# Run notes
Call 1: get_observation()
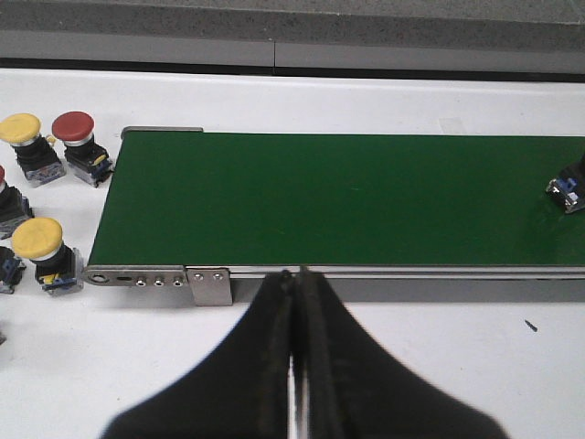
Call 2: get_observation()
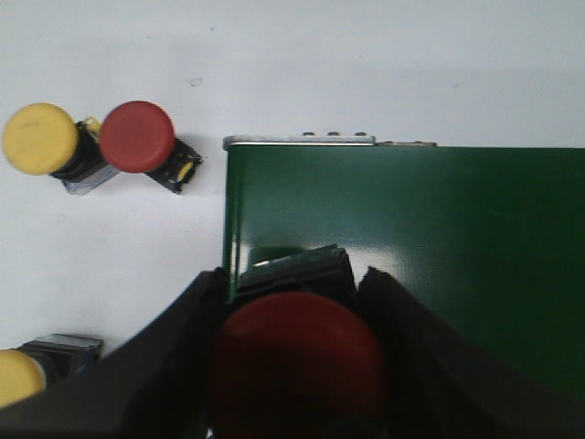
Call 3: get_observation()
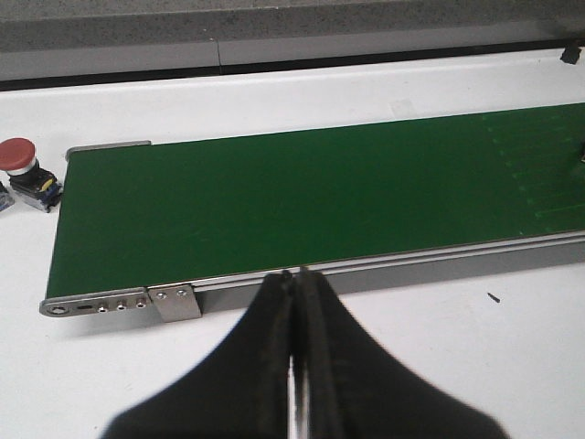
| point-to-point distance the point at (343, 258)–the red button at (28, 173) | 30.6 centimeters. |
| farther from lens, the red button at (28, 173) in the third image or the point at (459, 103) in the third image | The point at (459, 103) in the third image. |
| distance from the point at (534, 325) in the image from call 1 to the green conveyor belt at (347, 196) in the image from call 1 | 20.7 centimeters. |
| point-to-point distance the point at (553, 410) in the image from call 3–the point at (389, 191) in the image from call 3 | 22.4 centimeters. |
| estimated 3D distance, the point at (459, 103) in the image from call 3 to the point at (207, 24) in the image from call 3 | 33.0 centimeters. |
